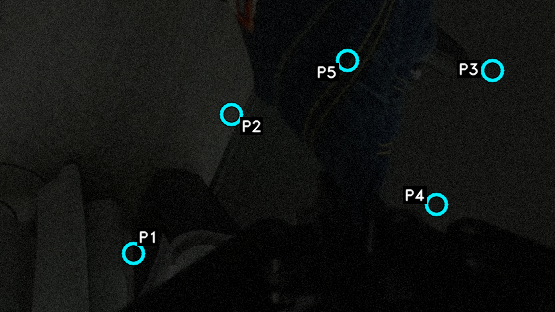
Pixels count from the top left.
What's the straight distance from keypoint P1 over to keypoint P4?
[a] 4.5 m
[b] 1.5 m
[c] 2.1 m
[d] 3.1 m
b
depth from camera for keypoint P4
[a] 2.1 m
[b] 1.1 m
a
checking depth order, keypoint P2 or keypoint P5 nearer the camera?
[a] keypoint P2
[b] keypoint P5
b
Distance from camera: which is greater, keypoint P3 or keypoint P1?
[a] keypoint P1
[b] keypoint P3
b
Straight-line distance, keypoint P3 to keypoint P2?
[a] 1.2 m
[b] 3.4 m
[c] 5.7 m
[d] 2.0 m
a
